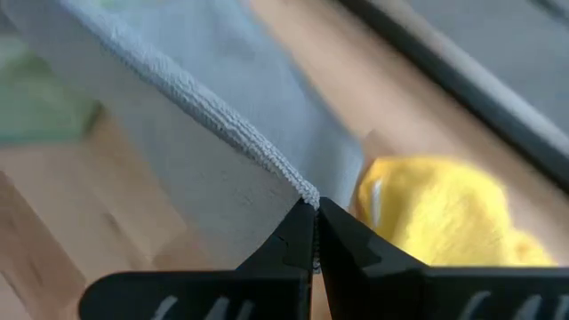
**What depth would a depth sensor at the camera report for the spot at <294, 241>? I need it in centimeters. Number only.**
7.1

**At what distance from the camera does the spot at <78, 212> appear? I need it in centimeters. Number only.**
23.8

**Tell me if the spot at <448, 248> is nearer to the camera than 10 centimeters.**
no

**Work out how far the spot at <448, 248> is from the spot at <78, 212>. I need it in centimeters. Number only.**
29.2

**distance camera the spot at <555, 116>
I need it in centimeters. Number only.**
25.5

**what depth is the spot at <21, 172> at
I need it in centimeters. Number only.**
24.6

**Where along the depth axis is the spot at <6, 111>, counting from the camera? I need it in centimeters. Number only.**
25.7

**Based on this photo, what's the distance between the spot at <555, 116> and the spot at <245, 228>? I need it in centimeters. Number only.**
28.9

